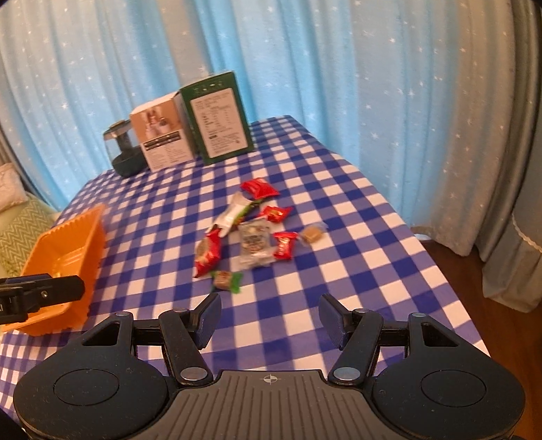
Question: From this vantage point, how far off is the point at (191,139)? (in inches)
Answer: 26.9 in

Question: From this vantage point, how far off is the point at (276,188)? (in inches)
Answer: 18.8 in

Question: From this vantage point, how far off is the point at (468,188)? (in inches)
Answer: 36.2 in

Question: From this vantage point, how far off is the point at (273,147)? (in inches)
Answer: 24.4 in

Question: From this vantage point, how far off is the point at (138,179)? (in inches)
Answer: 26.6 in

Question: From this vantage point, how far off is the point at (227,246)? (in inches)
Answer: 15.0 in

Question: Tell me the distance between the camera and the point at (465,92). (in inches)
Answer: 27.8 in

